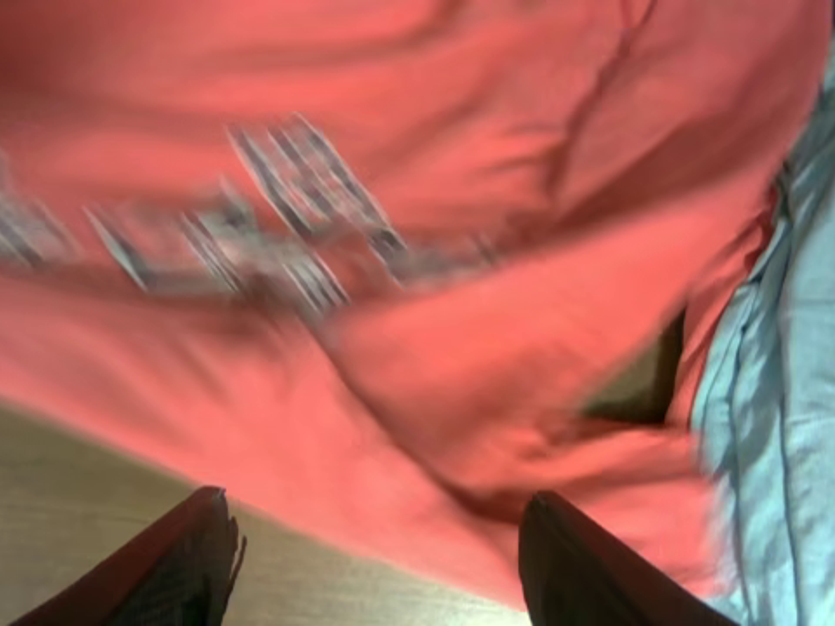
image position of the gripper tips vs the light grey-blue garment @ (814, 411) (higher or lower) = lower
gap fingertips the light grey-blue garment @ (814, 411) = 33.9 cm
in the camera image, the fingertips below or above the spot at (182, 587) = above
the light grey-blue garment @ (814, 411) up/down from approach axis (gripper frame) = down: 11.3 cm
